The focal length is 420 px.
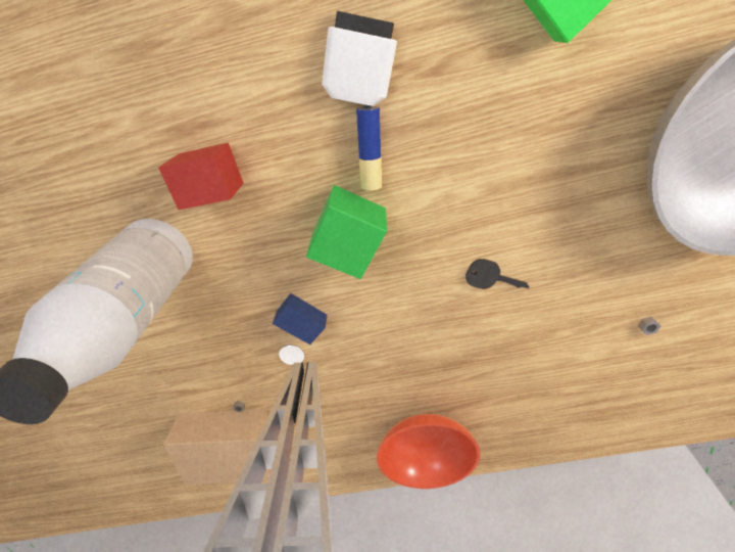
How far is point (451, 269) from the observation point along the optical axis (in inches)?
12.74

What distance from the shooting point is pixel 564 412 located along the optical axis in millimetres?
405

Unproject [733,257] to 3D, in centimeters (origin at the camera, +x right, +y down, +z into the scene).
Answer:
(27.4, -1.4, 31.6)

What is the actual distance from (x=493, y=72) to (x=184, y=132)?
0.647 feet

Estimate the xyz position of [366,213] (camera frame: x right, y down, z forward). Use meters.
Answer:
(0.000, -0.041, 0.273)

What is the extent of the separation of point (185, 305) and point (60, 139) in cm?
14.2

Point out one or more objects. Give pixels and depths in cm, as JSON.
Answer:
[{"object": "coin", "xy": [291, 354], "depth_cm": 36.7}, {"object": "block", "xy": [347, 232], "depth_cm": 26.4}, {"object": "battery", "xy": [370, 147], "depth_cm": 26.2}, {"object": "plug", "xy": [358, 58], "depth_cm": 23.9}, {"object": "bottle", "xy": [92, 318], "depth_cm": 21.7}, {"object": "key", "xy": [489, 275], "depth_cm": 32.2}]

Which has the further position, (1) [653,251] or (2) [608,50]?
(1) [653,251]

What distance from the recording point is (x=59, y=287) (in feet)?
0.745

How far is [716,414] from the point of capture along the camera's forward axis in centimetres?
40.4

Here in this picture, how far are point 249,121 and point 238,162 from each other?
0.094 feet

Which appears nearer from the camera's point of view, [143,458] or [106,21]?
[106,21]

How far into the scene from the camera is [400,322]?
1.150 feet

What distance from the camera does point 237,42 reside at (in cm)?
24.6

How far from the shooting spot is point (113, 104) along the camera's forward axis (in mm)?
264

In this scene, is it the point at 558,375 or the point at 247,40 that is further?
the point at 558,375

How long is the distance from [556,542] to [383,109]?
58.4 cm

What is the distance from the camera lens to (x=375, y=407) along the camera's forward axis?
1.323 ft
